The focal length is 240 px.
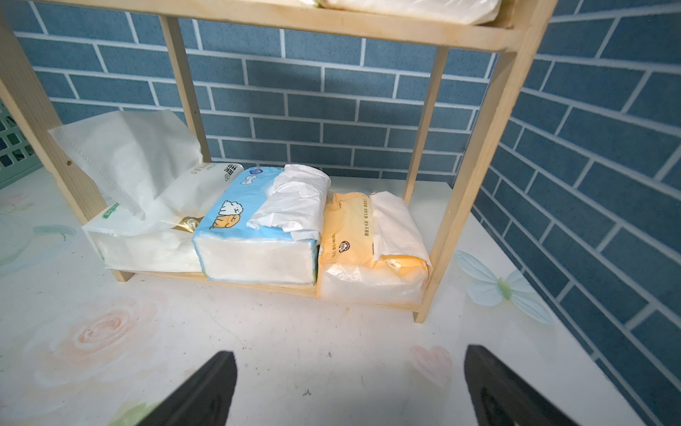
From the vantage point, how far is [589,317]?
0.924 ft

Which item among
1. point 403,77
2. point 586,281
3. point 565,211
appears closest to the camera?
point 586,281

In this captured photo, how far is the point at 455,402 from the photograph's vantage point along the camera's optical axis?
187 millimetres

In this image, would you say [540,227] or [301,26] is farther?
[540,227]

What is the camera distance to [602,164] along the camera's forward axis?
274 mm

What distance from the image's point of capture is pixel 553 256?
328mm

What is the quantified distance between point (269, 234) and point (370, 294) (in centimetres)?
9.9

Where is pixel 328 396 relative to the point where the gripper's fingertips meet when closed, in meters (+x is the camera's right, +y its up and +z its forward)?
(-0.013, -0.074, 0.087)

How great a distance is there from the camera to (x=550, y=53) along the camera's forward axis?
1.134ft

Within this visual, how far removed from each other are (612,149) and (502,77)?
0.826 ft

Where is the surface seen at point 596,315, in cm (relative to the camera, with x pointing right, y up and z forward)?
(29.0, -10.1, 27.4)

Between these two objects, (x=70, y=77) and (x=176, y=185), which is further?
(x=70, y=77)

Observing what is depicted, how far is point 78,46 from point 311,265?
1.639ft

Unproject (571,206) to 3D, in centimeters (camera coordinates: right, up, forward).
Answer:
(29.2, 1.8, 30.7)

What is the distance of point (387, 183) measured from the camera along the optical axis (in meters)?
0.473

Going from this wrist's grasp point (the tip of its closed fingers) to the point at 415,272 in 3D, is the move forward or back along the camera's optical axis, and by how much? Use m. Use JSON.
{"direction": "forward", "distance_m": 0.102}

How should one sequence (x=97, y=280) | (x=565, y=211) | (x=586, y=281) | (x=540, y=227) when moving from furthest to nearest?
(x=540, y=227) > (x=565, y=211) > (x=586, y=281) > (x=97, y=280)

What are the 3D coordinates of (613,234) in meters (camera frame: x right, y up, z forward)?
(0.295, -0.013, 0.262)

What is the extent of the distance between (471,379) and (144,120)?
32.0 centimetres

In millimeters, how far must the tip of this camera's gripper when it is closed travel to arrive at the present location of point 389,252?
116

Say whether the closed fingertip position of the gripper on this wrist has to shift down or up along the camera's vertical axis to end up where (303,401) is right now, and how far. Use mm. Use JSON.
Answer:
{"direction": "down", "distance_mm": 75}

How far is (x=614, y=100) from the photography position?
26.4 cm

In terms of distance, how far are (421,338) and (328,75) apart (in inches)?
15.39

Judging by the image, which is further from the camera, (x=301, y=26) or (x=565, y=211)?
(x=565, y=211)

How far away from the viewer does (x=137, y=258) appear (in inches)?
8.46

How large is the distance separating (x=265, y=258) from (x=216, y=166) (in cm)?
14.9

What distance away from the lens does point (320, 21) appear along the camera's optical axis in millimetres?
121
